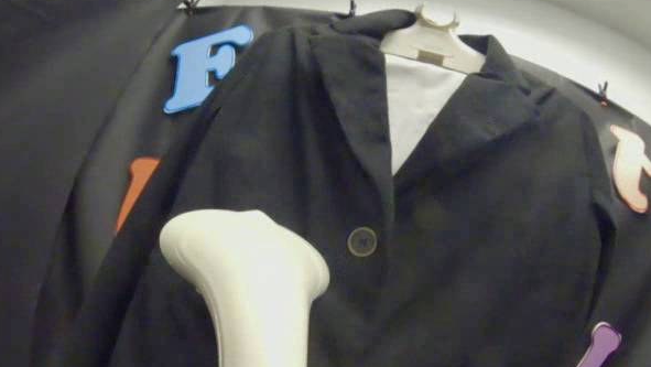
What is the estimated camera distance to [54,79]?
2.372 feet

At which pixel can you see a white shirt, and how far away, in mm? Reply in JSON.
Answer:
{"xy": [418, 108], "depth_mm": 317}

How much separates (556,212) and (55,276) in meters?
1.030

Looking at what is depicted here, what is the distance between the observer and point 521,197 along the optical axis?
26.5 centimetres

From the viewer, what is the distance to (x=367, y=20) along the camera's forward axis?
15.10 inches

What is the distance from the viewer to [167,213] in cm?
25.8

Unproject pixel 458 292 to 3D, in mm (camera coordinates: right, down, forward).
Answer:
(95, 80, 228)

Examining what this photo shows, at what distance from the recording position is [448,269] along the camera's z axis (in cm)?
23.6

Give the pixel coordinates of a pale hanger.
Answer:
(434, 45)

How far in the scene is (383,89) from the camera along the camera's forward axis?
323mm

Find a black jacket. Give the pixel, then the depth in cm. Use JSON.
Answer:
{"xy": [434, 279], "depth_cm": 23.3}

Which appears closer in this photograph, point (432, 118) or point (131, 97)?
point (432, 118)

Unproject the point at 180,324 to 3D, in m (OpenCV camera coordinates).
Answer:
(-0.098, 0.106, 0.211)

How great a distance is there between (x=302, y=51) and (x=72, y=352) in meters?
0.389

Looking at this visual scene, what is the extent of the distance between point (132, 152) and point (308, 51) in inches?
28.79

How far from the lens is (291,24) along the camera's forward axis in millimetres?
1064

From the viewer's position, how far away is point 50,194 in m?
0.718

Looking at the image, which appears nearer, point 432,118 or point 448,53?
point 432,118

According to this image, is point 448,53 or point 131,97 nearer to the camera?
point 448,53
